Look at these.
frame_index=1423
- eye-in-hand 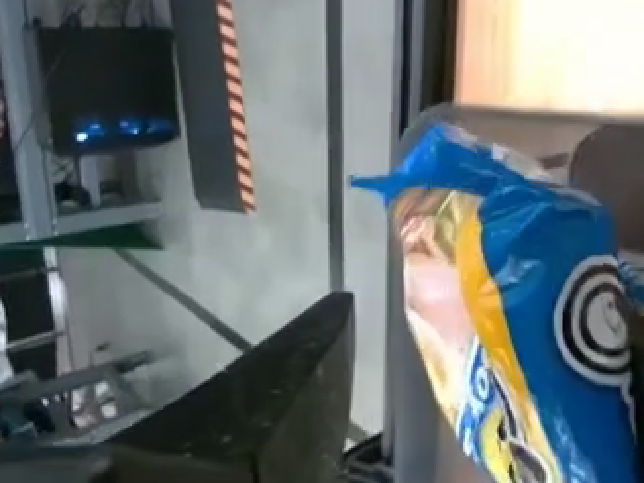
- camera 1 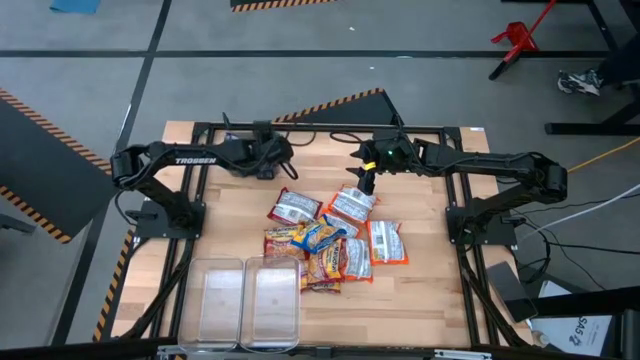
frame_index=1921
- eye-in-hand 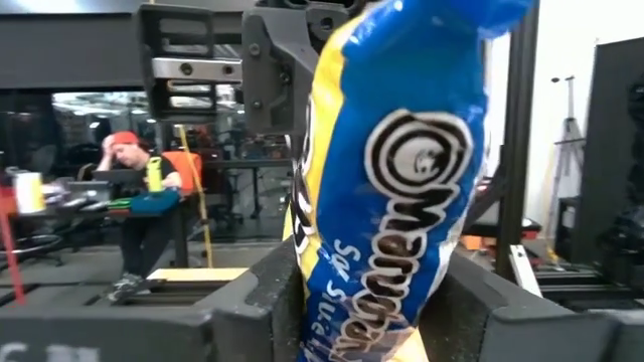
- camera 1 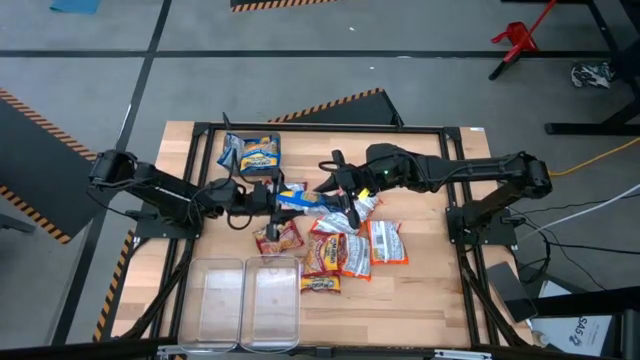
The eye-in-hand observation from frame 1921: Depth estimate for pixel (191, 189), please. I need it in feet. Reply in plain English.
Close to 7.7 ft.

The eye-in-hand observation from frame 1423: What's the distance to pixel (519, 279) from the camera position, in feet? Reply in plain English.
I'd estimate 0.3 ft.

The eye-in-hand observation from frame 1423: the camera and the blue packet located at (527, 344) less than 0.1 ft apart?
No.

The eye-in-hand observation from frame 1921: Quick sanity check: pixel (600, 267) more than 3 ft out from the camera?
No.

